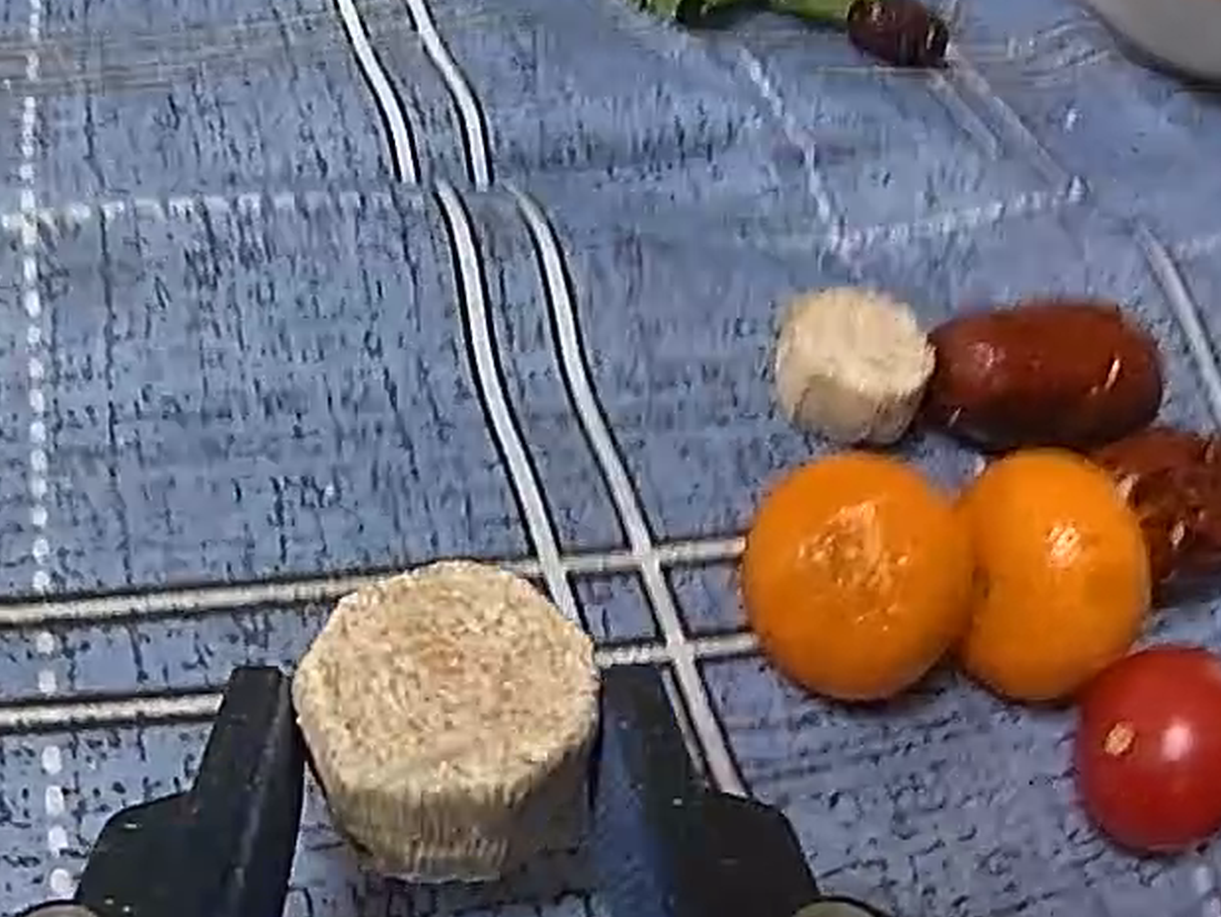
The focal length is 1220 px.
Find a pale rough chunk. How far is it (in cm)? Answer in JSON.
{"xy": [447, 698], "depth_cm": 11.5}
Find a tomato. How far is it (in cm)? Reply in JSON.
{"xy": [1170, 734], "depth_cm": 13.7}
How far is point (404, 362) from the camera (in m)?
0.195
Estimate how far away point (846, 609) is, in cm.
15.0
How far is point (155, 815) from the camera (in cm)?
9.5
